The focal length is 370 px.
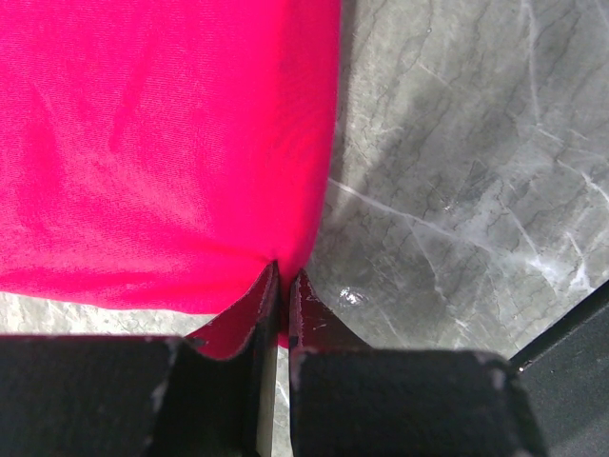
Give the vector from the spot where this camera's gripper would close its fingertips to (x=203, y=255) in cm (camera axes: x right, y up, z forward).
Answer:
(-3.6, 0.7, 0.7)

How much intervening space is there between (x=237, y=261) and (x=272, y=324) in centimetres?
6.7

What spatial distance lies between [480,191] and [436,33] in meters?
0.05

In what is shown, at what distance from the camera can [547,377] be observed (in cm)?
14.0

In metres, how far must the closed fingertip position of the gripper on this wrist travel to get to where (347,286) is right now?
0.02

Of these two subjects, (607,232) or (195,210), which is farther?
(195,210)

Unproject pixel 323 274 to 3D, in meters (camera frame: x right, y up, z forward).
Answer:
(0.008, -0.018, 0.151)

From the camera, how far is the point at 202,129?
13.8 cm

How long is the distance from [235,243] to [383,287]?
61 mm

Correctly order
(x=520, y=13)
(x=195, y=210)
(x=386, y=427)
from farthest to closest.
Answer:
(x=195, y=210), (x=520, y=13), (x=386, y=427)

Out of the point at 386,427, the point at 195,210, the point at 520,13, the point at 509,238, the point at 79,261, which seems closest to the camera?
the point at 386,427

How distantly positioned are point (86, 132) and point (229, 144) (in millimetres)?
64

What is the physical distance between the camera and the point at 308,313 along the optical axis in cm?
9.6

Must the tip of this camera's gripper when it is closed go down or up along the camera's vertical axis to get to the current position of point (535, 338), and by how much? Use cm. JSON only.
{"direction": "down", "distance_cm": 2.2}

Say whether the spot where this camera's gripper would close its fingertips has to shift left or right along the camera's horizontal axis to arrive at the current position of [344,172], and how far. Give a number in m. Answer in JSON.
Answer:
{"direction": "right", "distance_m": 0.021}

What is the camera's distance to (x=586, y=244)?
12.1cm

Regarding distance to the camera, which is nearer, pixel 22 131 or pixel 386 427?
pixel 386 427

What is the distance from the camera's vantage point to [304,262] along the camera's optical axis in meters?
0.15

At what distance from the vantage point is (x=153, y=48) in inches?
5.18

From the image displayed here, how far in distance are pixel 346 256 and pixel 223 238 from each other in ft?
0.16

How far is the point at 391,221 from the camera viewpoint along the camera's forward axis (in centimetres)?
13.6

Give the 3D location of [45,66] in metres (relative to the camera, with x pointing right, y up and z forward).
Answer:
(-0.101, 0.064, 0.144)

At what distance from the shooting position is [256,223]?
0.14m

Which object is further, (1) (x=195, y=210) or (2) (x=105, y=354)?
(1) (x=195, y=210)

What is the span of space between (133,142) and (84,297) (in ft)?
0.28

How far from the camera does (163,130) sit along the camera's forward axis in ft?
0.47

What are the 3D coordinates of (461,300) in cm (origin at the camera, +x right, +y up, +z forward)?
(6.0, -2.6, 14.0)
